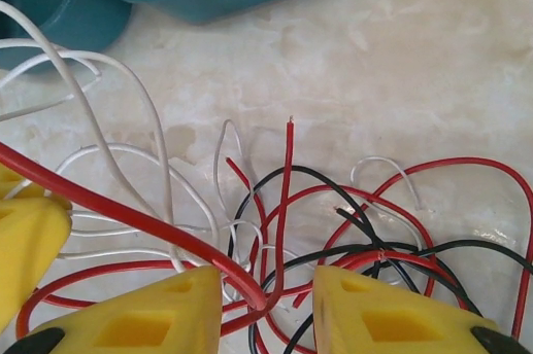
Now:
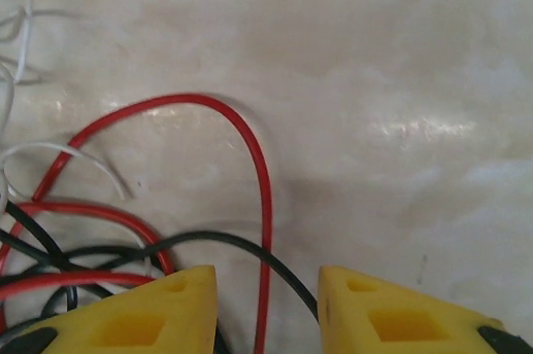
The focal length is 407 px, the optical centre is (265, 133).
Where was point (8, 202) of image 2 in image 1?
[358, 207]
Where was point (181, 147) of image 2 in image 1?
[467, 191]
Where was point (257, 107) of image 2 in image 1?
[524, 174]
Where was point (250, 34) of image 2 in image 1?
[524, 129]
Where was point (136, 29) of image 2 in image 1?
[447, 118]
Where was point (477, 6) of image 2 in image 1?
out of view
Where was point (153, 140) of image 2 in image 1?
[448, 184]
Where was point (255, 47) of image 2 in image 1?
[527, 137]
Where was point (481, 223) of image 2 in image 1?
out of view
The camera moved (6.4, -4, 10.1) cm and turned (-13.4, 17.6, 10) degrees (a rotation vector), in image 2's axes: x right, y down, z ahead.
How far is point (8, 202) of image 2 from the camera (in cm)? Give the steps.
Same point in image 1: (358, 207)
Lens distortion: small
Corrected for the turn = (358, 207) rotated by (13.4, -17.6, -10) degrees = (234, 104)
Disparity in x = 234 - 8 = 226 px
Pixels from centre = 234 - 265 = -31 px
Depth = (focal length · move right - pixels from centre · move ahead) / disparity = (407 · 6.4 - (-31) · 10.1) / 226 = (2604.8 - (-313.1)) / 226 = 2917.9 / 226 = 12.9 cm
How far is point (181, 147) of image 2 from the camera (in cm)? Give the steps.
Same point in image 1: (467, 191)
Lens distortion: small
Corrected for the turn = (467, 191) rotated by (13.4, -17.6, -10) degrees = (327, 72)
Disparity in x = 327 - 181 = 146 px
Pixels from centre = 327 - 265 = 62 px
Depth = (focal length · move right - pixels from centre · move ahead) / disparity = (407 · 6.4 - 62 · 10.1) / 146 = (2604.8 - 626.2) / 146 = 1978.6 / 146 = 13.6 cm
